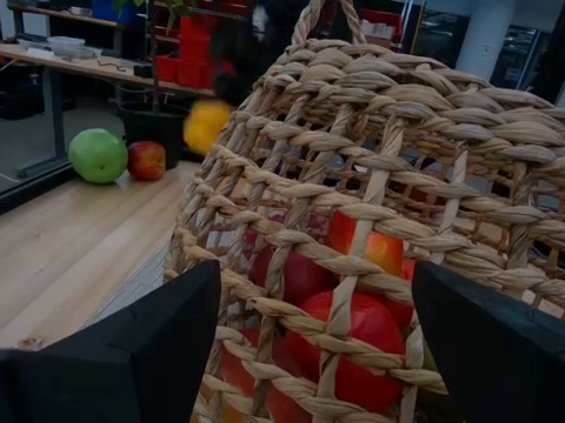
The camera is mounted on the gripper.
1. Operator question: how far should I jog the arm left/right and up/down to center on the tan wicker basket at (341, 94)? Answer in centimetres. Answer in JSON. Use signs: + is right and up.
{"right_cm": 1.2, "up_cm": 4.9}
2. Quick check: fingertips to the tan wicker basket, along the approach axis, how far? Answer in centimetres. Answer in JSON.
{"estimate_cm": 7.3}
